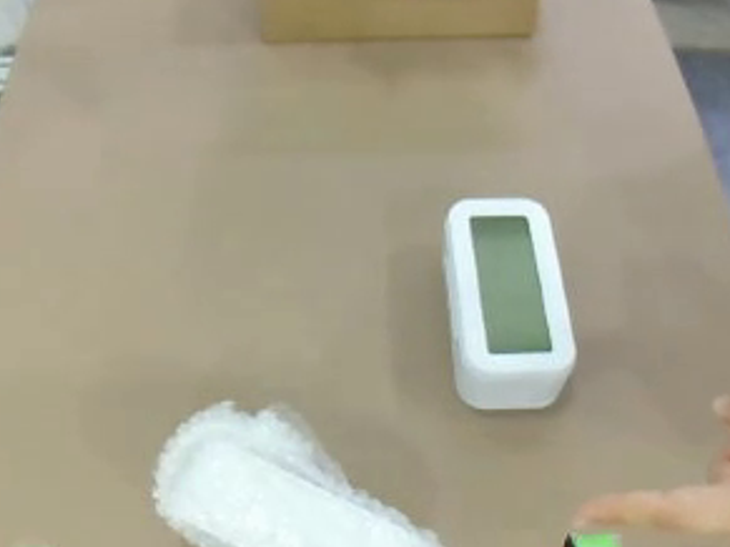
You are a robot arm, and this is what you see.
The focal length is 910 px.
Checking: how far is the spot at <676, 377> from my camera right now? Roughly 23.1 in.
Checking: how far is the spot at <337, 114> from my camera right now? Roughly 28.8 in.
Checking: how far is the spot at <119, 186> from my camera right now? Roughly 26.9 in.
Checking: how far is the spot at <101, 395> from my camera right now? Roughly 22.7 in.
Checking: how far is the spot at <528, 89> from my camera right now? Roughly 29.7 in.
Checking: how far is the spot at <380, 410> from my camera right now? Roughly 22.5 in.
